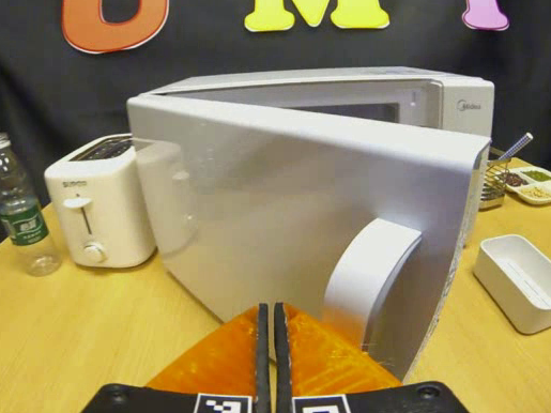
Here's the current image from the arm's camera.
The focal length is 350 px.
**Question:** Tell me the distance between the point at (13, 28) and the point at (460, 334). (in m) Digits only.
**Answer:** 1.028

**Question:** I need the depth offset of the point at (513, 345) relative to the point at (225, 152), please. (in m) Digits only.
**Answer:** 0.045

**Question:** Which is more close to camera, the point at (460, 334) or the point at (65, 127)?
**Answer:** point at (460, 334)

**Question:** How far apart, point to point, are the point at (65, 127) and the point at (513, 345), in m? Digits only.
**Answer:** 0.886

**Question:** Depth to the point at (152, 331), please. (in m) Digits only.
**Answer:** 0.317

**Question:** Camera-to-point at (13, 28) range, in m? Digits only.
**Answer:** 0.521

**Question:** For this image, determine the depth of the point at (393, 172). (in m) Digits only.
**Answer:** 0.124

